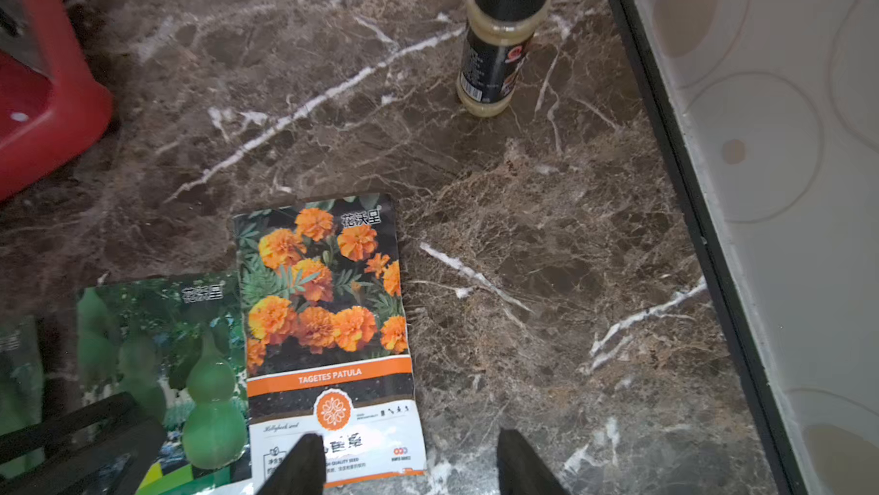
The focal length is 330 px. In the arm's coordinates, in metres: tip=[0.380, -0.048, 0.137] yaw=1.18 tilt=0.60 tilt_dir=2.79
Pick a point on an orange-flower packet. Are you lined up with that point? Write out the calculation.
Orange-flower packet: pixel (329, 301)
Where the gripper would land if it went straight down: (416, 373)
Gap right in the image ≈ -0.060 m
Gap up in the image ≈ 0.043 m
Image right, in the arm's axes = (cos(yaw), sin(yaw)) = (cos(1.18), sin(1.18)) = (0.381, 0.925)
Image up, in the arm's axes = (-sin(yaw), cos(yaw)) = (-0.925, 0.381)
Move = gap right × image right + gap up × image up = -0.060 × (0.381, 0.925) + 0.043 × (-0.925, 0.381) = (-0.063, -0.039) m
Target = tip + move = (0.380, -0.048) + (-0.063, -0.039) = (0.317, -0.087) m
Length of the move = √((-0.063)² + (-0.039)²) = 0.074 m
Lined up (within 0.02 m)? 0.074 ≥ 0.02, so no
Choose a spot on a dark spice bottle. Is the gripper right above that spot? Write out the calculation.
Dark spice bottle: pixel (497, 48)
Where the gripper would land if it went straight down: (416, 373)
Gap right in the image ≈ 0.042 m
Gap up in the image ≈ 0.163 m
Image right, in the arm's axes = (cos(yaw), sin(yaw)) = (cos(1.18), sin(1.18)) = (0.381, 0.925)
Image up, in the arm's axes = (-sin(yaw), cos(yaw)) = (-0.925, 0.381)
Move = gap right × image right + gap up × image up = 0.042 × (0.381, 0.925) + 0.163 × (-0.925, 0.381) = (-0.135, 0.101) m
Target = tip + move = (0.380, -0.048) + (-0.135, 0.101) = (0.245, 0.053) m
Length of the move = √((-0.135)² + 0.101²) = 0.169 m
Lined up (within 0.02 m)? 0.169 ≥ 0.02, so no
